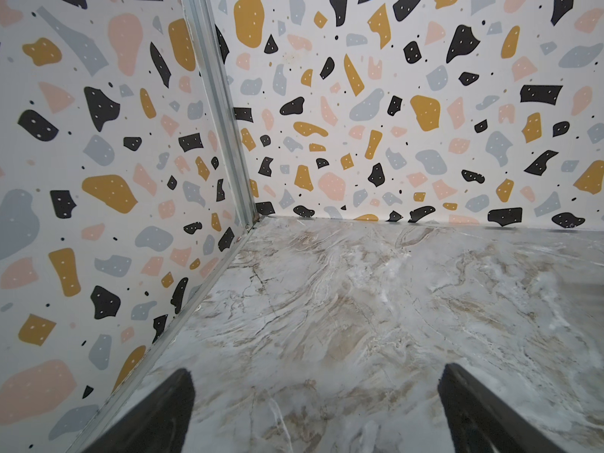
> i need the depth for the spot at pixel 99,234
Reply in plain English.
31.7 cm, roughly.
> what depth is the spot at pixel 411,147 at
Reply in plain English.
Somewhere near 45.3 cm.
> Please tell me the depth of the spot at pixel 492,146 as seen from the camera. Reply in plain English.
Estimated at 41.7 cm.
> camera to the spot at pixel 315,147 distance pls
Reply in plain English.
50.0 cm from the camera.
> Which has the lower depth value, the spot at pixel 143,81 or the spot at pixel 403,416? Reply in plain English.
Going with the spot at pixel 403,416.
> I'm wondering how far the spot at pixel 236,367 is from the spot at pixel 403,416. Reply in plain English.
~17.9 cm
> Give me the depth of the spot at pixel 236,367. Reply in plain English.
The camera is 28.4 cm from the spot at pixel 236,367.
